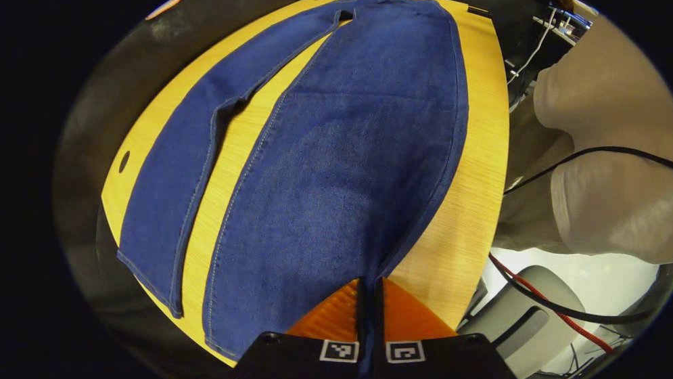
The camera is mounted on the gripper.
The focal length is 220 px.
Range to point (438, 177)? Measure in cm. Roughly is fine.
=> I'd estimate 15 cm.
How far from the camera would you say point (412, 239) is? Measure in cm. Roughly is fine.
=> Around 14 cm.
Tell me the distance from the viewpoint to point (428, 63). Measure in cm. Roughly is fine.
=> Depth: 19 cm.
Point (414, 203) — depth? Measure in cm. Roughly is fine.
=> Depth: 14 cm.
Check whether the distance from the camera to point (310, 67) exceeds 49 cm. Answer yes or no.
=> No.
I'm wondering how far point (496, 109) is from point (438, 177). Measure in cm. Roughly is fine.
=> The distance is about 13 cm.
